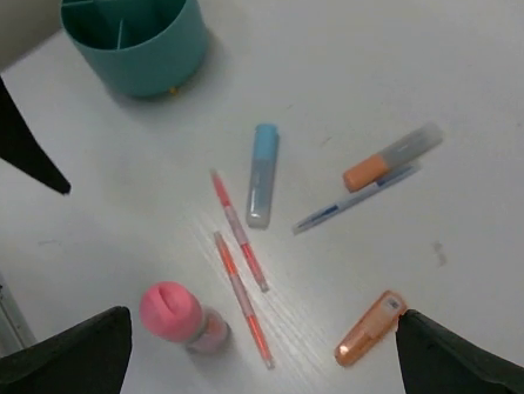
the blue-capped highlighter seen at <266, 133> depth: 51.0 cm.
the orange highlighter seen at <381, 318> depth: 43.6 cm.
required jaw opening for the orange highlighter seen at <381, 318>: 2.6 cm.
